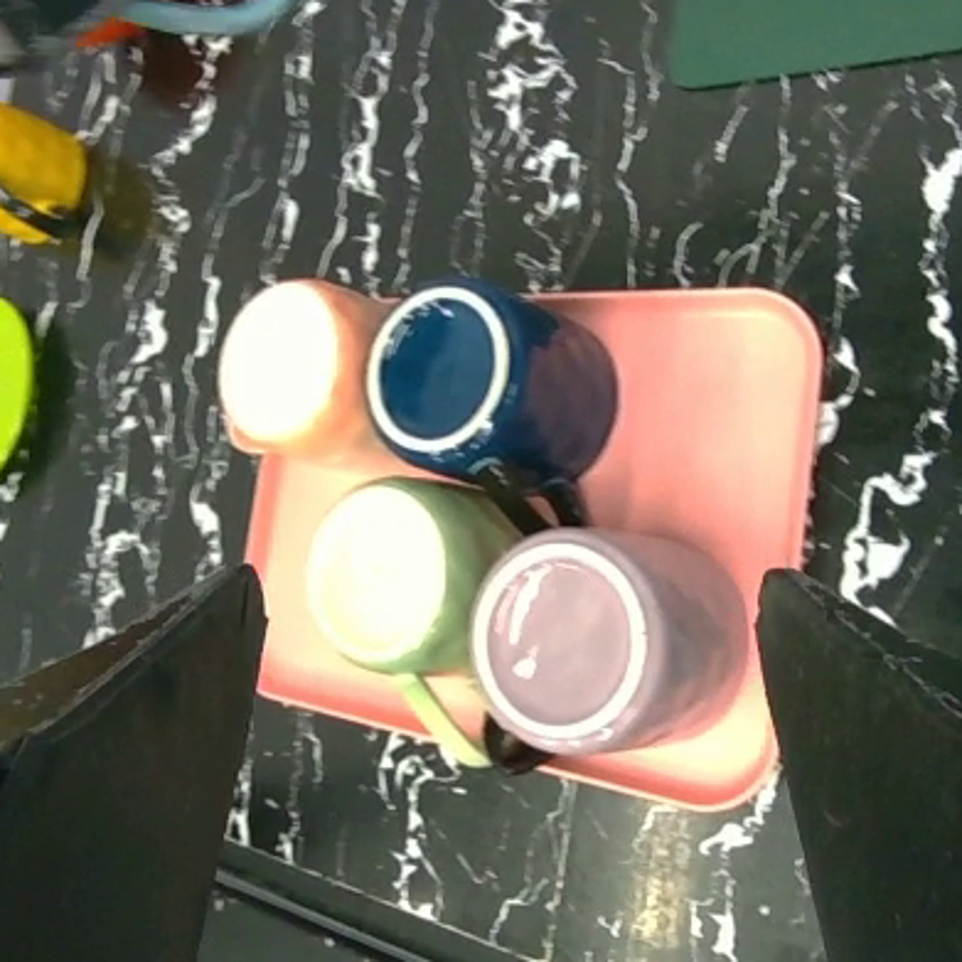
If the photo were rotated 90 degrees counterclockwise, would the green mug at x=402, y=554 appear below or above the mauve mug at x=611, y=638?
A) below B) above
A
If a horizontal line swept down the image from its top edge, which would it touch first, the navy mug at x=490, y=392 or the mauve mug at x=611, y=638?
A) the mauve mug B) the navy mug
B
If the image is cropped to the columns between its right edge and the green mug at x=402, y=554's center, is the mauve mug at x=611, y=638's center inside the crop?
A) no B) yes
B
